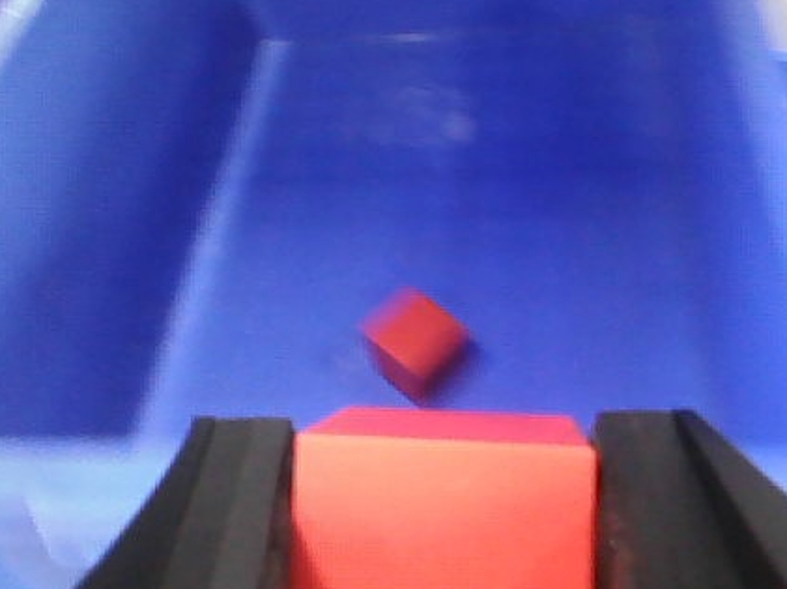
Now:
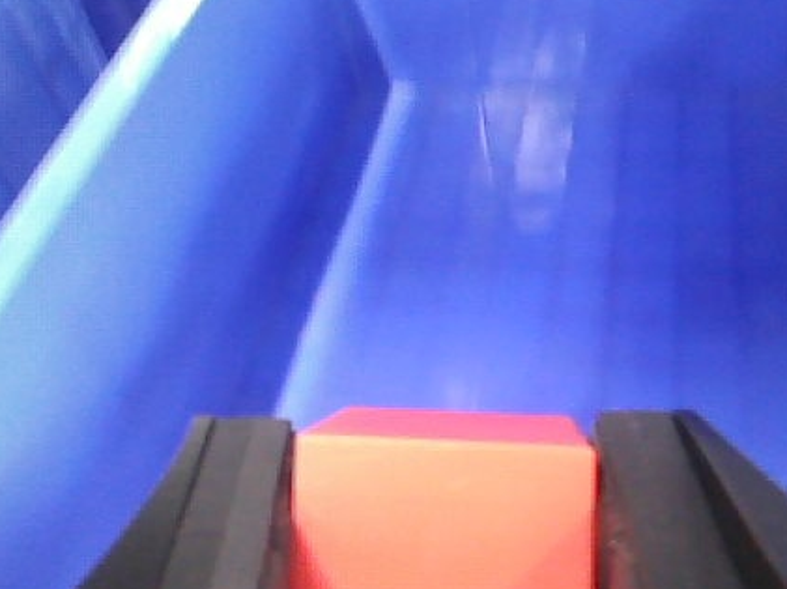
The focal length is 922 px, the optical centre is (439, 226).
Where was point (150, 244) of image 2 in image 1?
[43, 166]
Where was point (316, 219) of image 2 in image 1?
[200, 156]
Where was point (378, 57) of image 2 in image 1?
[249, 8]
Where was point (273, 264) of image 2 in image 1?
[161, 194]
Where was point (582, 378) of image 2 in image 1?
[435, 266]
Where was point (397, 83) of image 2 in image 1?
[269, 31]
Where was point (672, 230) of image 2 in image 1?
[510, 142]
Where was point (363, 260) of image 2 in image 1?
[244, 188]
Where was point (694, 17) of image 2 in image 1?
out of view
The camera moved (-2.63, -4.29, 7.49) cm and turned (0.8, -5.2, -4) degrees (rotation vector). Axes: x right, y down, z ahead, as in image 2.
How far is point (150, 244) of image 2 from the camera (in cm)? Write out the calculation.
Match in image 1: (43, 166)
Lens distortion: small
Without the rotation = (43, 166) rotated by (-0.8, 5.2, 4) degrees = (143, 157)
Shift in y = 157 - 244 = -87 px
Pixels from centre = 157 - 226 = -69 px
Depth = (focal length * move down - pixels from centre * move ahead) / shift = (922 * (-4.29) - (-69) * 7.49) / (-87) = (-3955.38 - (-516.81)) / (-87) = -3438.57 / (-87) = 39.5 cm
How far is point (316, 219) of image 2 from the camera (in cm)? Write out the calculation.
Match in image 1: (200, 156)
Lens distortion: small
Without the rotation = (200, 156) rotated by (-0.8, 5.2, 4) degrees = (292, 157)
Shift in y = 157 - 219 = -62 px
Pixels from centre = 157 - 226 = -69 px
Depth = (focal length * move down - pixels from centre * move ahead) / shift = (922 * (-4.29) - (-69) * 7.49) / (-62) = (-3955.38 - (-516.81)) / (-62) = -3438.57 / (-62) = 55.5 cm
